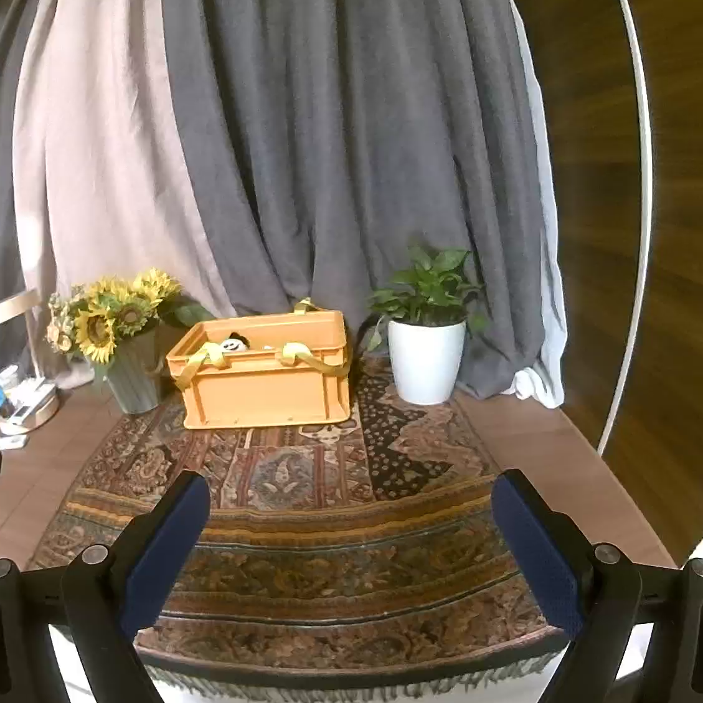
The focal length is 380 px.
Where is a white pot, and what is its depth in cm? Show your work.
Location: (425, 357)
Edge pixels: (392, 362), (460, 363)
Apparent size = √((460 - 392)² + (363 - 362)²) = 68 px
Physical size ≈ 12.1 cm
Depth = focal length × physical size / apparent size = 380 × 12.1 / 68 = 67.6 cm
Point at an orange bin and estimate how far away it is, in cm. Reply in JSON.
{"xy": [290, 377], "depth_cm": 60.4}
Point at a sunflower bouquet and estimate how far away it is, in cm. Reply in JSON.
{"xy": [100, 315], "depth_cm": 53.9}
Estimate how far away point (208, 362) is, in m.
0.57
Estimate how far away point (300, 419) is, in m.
0.64
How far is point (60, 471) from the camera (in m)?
0.52
